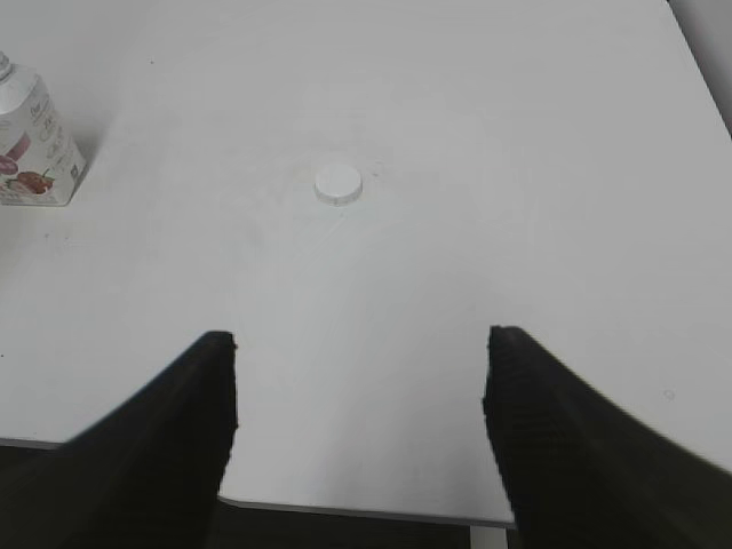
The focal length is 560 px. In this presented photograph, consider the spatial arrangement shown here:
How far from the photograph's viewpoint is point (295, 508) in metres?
0.32

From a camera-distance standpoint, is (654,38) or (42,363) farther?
(654,38)

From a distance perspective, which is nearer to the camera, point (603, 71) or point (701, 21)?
point (603, 71)

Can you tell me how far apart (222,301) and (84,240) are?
0.413 feet

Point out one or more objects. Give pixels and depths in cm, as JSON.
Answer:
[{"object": "cap", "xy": [337, 184], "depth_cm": 46.5}]

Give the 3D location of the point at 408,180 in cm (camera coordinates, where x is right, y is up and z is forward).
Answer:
(3.4, 6.2, 47.4)

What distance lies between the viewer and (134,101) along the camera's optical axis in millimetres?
534

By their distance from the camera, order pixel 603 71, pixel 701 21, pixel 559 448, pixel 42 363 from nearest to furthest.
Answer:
1. pixel 559 448
2. pixel 42 363
3. pixel 603 71
4. pixel 701 21

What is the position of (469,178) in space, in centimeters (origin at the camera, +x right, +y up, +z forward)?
(8.5, 6.3, 47.5)

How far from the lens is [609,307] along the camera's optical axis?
398mm

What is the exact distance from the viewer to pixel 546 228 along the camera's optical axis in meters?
0.44

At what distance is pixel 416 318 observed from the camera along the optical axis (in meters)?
0.39

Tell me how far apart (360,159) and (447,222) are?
100 millimetres

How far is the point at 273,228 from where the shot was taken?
17.39 inches

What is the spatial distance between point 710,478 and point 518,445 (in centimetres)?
3.7

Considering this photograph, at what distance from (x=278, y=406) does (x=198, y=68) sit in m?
0.37

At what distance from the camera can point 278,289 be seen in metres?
0.41

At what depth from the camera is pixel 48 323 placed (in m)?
0.39
